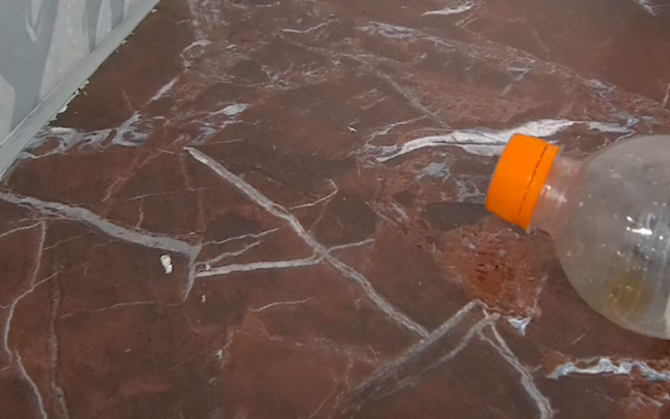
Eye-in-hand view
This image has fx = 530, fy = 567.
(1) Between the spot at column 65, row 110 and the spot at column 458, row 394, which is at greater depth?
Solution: the spot at column 65, row 110
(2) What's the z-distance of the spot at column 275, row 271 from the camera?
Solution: 21.4cm
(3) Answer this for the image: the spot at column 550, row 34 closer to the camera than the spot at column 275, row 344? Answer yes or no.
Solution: no
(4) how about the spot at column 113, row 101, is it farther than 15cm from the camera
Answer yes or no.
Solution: yes
